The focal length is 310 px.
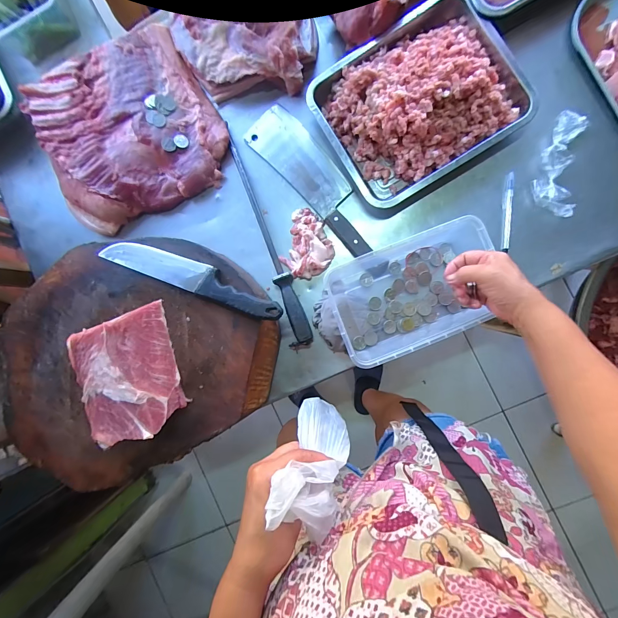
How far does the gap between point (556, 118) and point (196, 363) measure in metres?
0.709

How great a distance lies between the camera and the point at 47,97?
56.4cm

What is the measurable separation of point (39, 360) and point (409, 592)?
604 mm

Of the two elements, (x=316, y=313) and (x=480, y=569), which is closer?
(x=480, y=569)

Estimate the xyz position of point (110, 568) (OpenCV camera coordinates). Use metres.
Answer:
(-0.538, 0.700, 0.829)

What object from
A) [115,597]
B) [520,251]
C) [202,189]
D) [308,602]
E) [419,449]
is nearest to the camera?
[308,602]

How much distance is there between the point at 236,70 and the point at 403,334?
0.542m

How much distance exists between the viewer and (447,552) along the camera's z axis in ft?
0.789

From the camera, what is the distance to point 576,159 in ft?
1.659

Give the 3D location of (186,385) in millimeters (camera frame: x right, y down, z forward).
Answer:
(-195, 121, 487)

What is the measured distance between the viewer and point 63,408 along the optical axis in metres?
0.500

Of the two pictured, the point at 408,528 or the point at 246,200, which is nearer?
the point at 408,528

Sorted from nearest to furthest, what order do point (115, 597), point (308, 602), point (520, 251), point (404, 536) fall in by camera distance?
point (308, 602) → point (404, 536) → point (520, 251) → point (115, 597)

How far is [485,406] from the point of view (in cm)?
114.1

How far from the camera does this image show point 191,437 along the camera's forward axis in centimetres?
48.6

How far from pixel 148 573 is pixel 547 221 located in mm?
1909

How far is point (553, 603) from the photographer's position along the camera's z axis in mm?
228

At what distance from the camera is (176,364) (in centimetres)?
48.5

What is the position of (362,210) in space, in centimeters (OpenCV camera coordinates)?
(9.8, -18.0, 56.0)

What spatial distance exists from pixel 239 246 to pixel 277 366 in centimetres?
23.8

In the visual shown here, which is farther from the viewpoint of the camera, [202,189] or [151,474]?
[151,474]

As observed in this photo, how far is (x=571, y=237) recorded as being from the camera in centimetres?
51.0

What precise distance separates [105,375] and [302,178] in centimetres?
44.8
